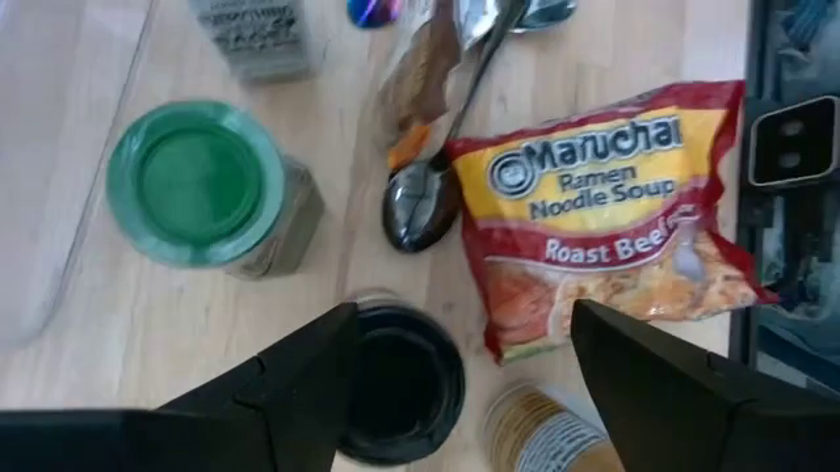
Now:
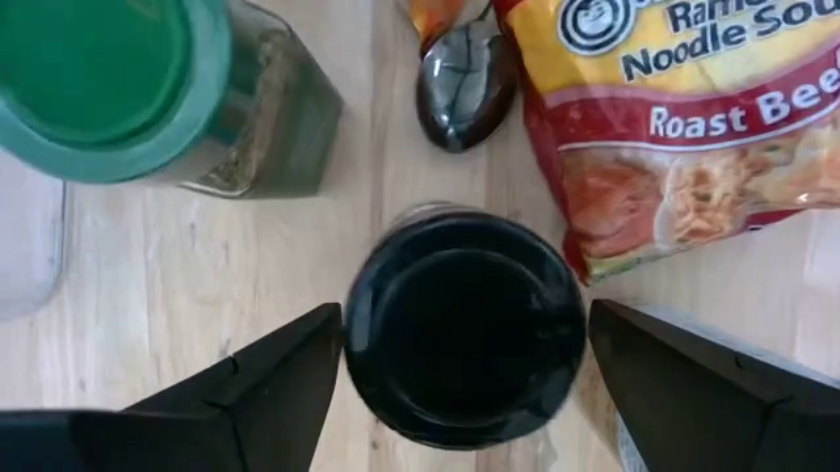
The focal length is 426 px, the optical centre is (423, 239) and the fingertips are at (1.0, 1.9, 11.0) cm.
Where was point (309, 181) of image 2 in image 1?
[293, 265]
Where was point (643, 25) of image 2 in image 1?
[543, 184]
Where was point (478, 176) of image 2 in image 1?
[423, 272]
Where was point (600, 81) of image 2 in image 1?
[514, 217]
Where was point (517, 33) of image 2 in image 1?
[460, 174]
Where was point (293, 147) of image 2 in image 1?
[292, 243]
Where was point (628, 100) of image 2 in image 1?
[531, 232]
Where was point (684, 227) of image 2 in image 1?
[568, 327]
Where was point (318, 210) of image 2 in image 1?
[292, 286]
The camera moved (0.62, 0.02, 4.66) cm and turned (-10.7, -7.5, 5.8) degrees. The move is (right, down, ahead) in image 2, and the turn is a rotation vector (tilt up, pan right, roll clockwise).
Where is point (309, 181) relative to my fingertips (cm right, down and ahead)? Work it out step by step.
Match in image 1: (293, 265)
Lens distortion: small
Corrected for the turn = (293, 265) rotated by (10.7, 7.5, -5.8) degrees = (351, 196)
Disparity in x = 351 − 309 = 42 px
Pixels from centre = 351 − 423 = -72 px
Depth = (focal length × move right − pixels from centre × move ahead) / disparity = (426 × 0.62 − (-72) × 4.66) / 42 = (264.12 − (-335.52)) / 42 = 599.64 / 42 = 14.3 cm
Right of the camera = (x − centre x) × depth / focal length = (309 − 423) × 14.3 / 426 = -3.8 cm
Down from the camera = (y − centre y) × depth / focal length = (181 − 239) × 14.3 / 426 = -1.9 cm
From the fingertips = (right, down, depth) − fingertips = (-3.8, -1.9, 14.3) − (1.0, 1.9, 11.0) = (-4.8, -3.8, 3.3) cm
Would closing now pinch that exact spot? no
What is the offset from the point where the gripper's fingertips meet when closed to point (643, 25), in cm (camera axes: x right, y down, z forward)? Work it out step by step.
Match in image 1: (543, 184)
Lens distortion: small
Corrected for the turn = (543, 184) rotated by (10.7, 7.5, -5.8) degrees = (602, 79)
Disparity in y = 79 − 25 = 54 px
Pixels from centre = 79 − 239 = -160 px
Depth = (focal length × move down − pixels from centre × move ahead) / disparity = (426 × 0.02 − (-160) × 4.66) / 54 = (8.52 − (-745.6)) / 54 = 754.12 / 54 = 14.0 cm
Right of the camera = (x − centre x) × depth / focal length = (643 − 423) × 14.0 / 426 = 7.2 cm
Down from the camera = (y − centre y) × depth / focal length = (25 − 239) × 14.0 / 426 = -7.0 cm
From the fingertips = (right, down, depth) − fingertips = (7.2, -7.0, 14.0) − (1.0, 1.9, 11.0) = (6.2, -8.9, 3.0) cm
Would closing now pinch that exact spot? no
